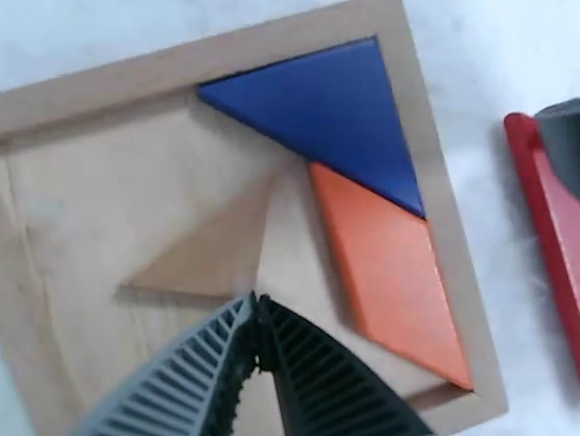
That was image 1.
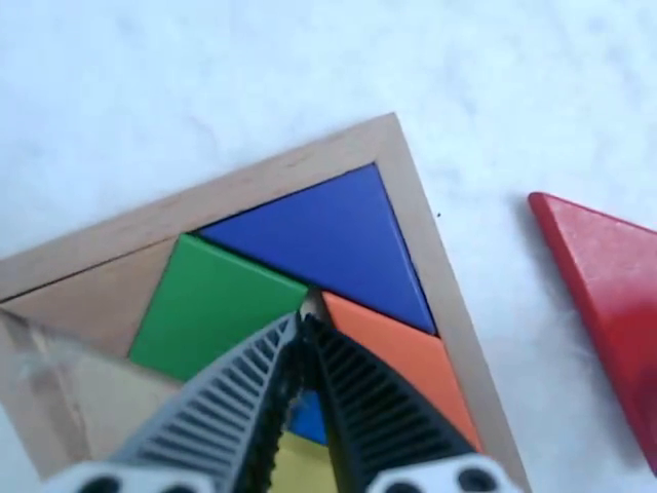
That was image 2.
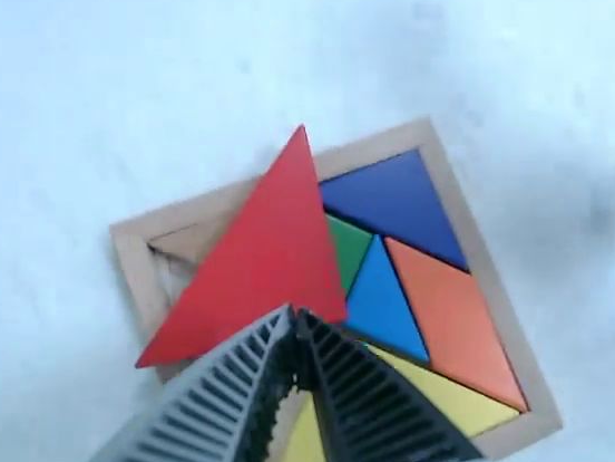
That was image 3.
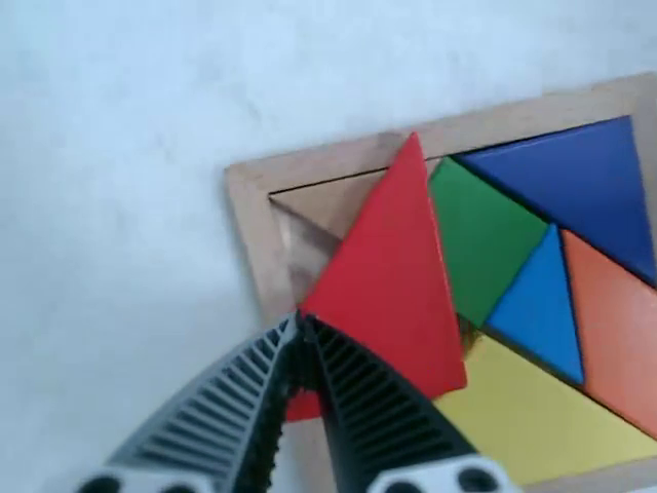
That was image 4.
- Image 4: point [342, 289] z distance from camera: 12.5 centimeters
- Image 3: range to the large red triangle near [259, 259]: 17.1 centimeters
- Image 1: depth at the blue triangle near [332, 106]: 12.1 centimeters
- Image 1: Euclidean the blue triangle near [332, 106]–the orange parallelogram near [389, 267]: 4.4 centimeters
